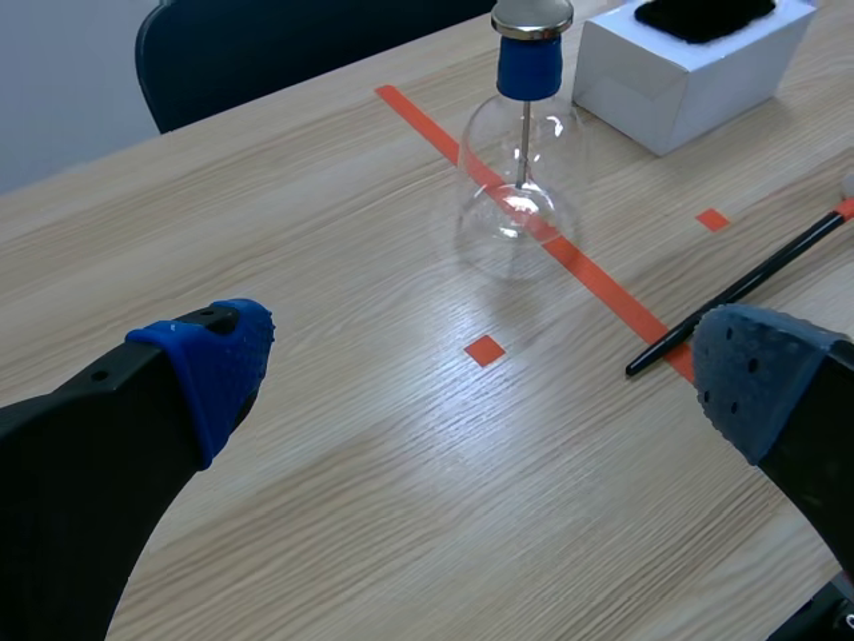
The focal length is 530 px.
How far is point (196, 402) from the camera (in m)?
0.088
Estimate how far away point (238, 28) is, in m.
0.543
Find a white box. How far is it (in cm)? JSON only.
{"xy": [659, 87], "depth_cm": 41.4}
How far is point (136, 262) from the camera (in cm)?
41.1
